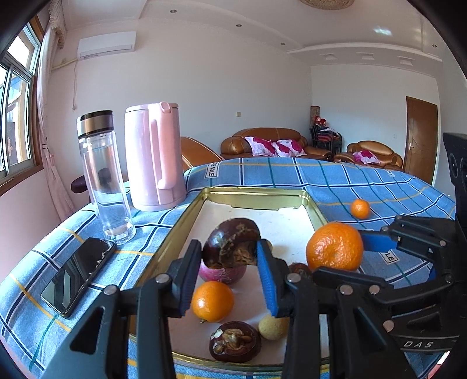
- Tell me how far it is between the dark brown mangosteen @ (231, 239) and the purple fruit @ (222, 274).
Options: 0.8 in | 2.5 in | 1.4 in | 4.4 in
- 2.5 in
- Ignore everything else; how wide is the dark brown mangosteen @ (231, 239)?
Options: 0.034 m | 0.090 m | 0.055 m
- 0.034 m
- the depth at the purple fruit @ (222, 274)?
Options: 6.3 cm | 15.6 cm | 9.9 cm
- 15.6 cm
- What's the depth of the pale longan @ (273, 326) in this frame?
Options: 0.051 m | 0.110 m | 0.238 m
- 0.110 m
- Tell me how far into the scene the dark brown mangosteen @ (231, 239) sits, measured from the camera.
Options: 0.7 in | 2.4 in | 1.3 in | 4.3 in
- 4.3 in
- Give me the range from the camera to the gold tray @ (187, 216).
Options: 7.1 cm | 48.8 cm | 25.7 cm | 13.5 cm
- 25.7 cm
